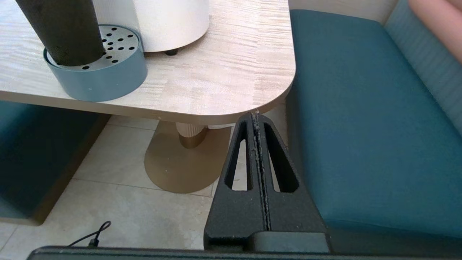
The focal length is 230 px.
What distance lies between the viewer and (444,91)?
797 mm

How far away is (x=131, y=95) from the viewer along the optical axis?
1.036ft

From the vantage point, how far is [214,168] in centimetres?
99.9

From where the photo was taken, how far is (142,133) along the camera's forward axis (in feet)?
3.660

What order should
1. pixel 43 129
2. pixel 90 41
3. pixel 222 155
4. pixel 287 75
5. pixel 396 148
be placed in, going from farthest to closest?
pixel 222 155 > pixel 43 129 > pixel 396 148 > pixel 287 75 > pixel 90 41

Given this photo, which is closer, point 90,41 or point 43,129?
point 90,41

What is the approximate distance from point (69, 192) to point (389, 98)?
1.220 metres

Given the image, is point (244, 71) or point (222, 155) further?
point (222, 155)

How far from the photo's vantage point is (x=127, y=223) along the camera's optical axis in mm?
844

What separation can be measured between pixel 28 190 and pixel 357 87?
3.648 ft

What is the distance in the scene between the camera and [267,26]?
1.462ft

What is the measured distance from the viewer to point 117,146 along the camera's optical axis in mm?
1063

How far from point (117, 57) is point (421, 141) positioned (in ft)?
2.452

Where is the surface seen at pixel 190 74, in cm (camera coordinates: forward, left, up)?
(35.0, 6.2, 8.4)

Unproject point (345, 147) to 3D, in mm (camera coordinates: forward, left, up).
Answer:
(595, -293, -41)

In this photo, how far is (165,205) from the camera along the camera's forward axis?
892 millimetres

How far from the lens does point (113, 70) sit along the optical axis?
284mm

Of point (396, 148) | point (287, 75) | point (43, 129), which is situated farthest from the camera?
point (43, 129)

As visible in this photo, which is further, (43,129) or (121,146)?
(121,146)

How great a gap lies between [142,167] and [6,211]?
0.436 meters

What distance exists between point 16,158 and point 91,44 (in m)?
0.642

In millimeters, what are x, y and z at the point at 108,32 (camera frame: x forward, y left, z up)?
(331, 178, 141)

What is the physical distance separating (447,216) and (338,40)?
0.730 meters
